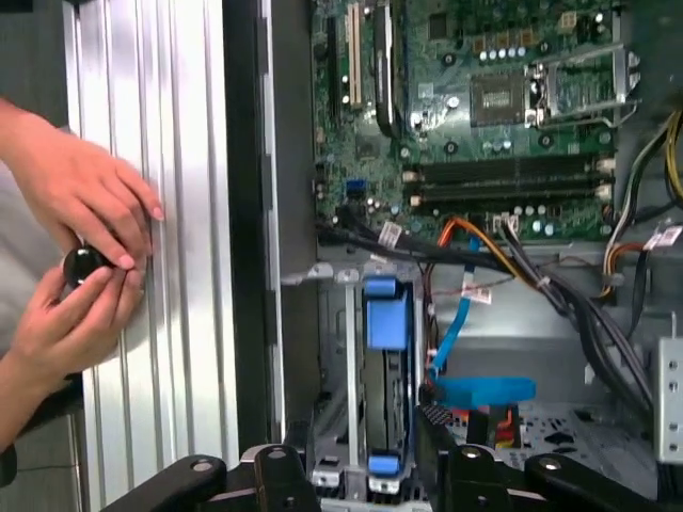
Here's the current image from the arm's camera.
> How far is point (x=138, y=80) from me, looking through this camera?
450mm
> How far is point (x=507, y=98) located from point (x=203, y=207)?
304mm
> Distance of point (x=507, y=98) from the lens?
345mm
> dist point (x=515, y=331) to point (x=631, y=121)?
192mm
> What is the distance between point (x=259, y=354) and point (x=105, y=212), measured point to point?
263mm
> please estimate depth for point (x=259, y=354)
237mm
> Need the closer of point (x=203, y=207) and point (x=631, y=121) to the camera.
point (x=631, y=121)
